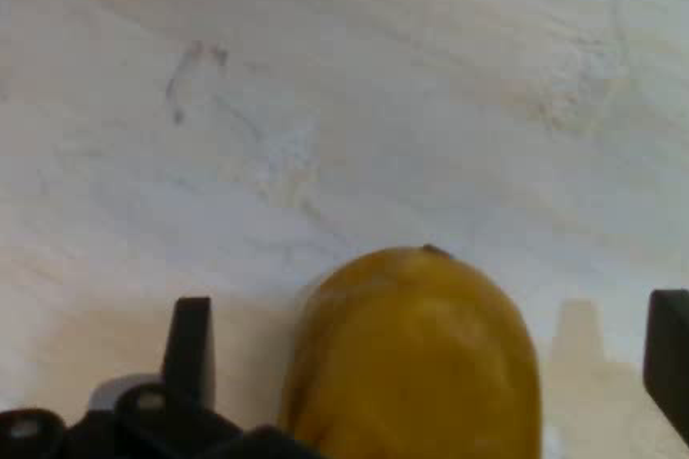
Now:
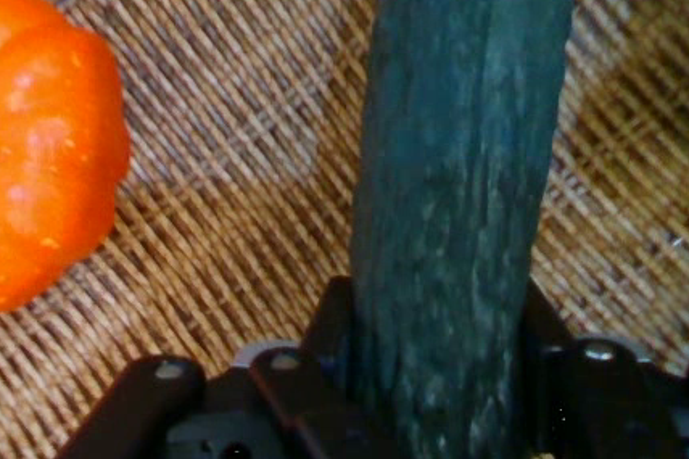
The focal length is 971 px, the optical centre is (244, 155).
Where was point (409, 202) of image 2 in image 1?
out of view
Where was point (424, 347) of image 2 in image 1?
out of view
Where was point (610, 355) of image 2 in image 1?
on the gripper
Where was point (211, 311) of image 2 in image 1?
out of view
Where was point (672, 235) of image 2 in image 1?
out of view
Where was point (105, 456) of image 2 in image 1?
on the gripper
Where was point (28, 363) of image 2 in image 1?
out of view
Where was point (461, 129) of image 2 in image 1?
out of view
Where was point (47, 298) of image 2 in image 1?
out of view
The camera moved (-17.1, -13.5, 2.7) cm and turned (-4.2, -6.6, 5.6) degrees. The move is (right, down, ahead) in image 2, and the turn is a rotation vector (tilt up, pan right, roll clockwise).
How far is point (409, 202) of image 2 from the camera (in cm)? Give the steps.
Same point in image 1: out of view, so can't triangulate
Depth by eye ≈ 15.2 cm
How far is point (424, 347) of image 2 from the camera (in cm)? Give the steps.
Same point in image 1: out of view, so can't triangulate
Depth by eye ≈ 14.9 cm
